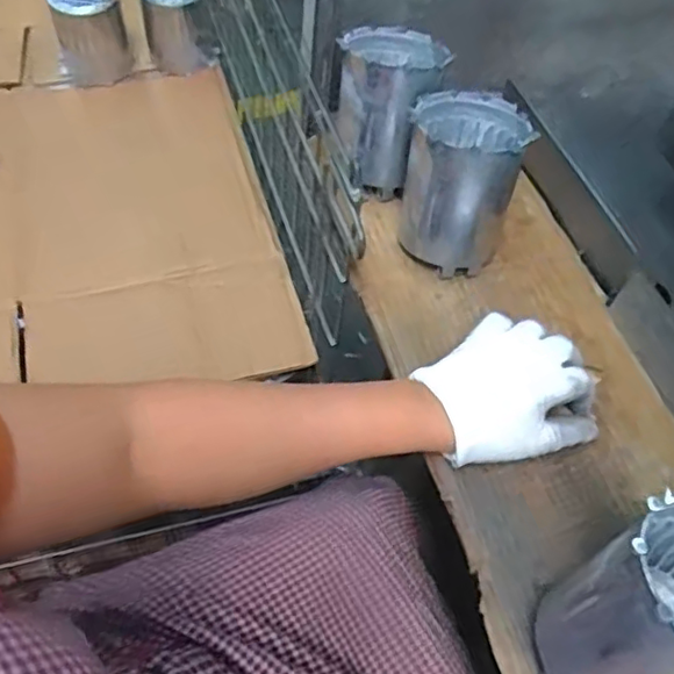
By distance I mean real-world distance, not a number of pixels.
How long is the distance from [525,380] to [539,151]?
0.840 ft

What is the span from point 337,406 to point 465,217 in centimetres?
20.0

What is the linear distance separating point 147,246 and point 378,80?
63.0 cm

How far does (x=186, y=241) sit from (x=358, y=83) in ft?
1.98

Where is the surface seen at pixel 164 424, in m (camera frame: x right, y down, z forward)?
(-0.101, 0.051, 0.399)

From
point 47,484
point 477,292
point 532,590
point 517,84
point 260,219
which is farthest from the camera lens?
point 260,219

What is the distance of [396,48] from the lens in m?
0.62

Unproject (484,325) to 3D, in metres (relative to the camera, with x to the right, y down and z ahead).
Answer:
(0.112, -0.008, 0.522)

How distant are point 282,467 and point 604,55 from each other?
58.6 centimetres

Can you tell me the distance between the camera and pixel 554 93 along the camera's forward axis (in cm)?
66.7

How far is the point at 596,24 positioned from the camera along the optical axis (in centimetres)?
71.5

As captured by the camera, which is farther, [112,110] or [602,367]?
[112,110]

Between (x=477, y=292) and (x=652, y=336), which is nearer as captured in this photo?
(x=652, y=336)

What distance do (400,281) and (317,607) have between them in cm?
28.7

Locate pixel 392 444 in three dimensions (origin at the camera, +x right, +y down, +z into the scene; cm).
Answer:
(3.8, 7.3, 46.7)

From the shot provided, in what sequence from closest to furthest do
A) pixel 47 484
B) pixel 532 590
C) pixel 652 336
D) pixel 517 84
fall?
pixel 47 484, pixel 532 590, pixel 652 336, pixel 517 84

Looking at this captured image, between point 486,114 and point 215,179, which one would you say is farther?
point 215,179

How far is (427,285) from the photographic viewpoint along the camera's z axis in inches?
23.05

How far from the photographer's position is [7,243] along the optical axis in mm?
1061

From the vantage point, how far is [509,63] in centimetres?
73.2

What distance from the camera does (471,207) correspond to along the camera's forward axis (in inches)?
21.39

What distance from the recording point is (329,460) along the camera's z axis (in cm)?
45.5

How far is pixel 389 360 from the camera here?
0.56 meters
